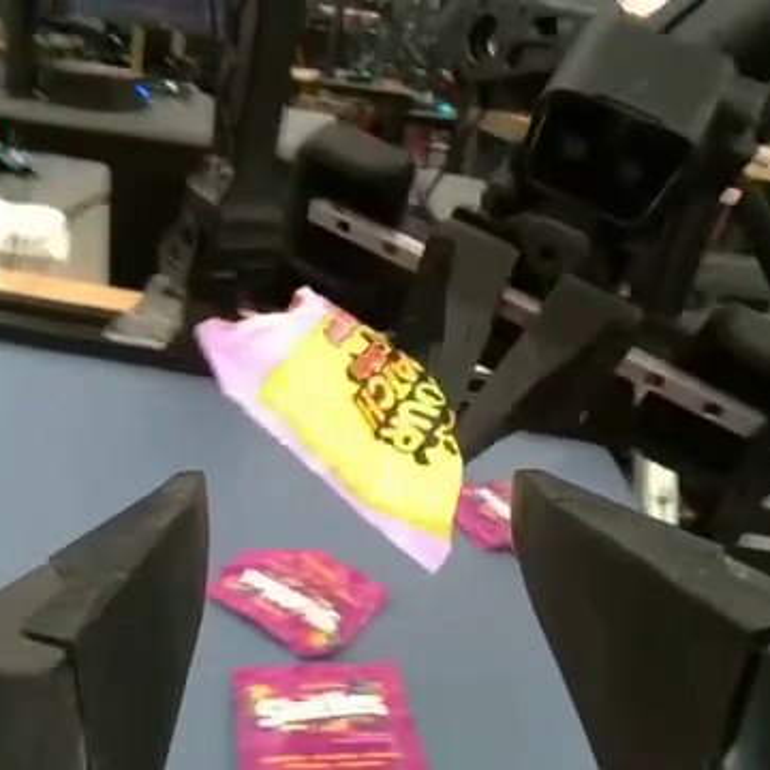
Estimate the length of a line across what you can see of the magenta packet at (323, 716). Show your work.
Actual size ~ 8.1 cm
Endpoints: (236, 716), (411, 716)
Size in pixels = 411 - 236 = 175 px
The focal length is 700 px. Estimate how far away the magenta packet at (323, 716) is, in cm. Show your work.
Depth = focal length * actual size / size in pixels = 700 * 8.1 / 175 = 32.4 cm
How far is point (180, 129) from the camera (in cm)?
94.6
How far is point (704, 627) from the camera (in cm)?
6.3
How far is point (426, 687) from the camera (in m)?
0.336
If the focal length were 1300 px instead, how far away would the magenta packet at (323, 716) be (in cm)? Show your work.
Depth = focal length * actual size / size in pixels = 1300 * 8.1 / 175 = 60.2 cm
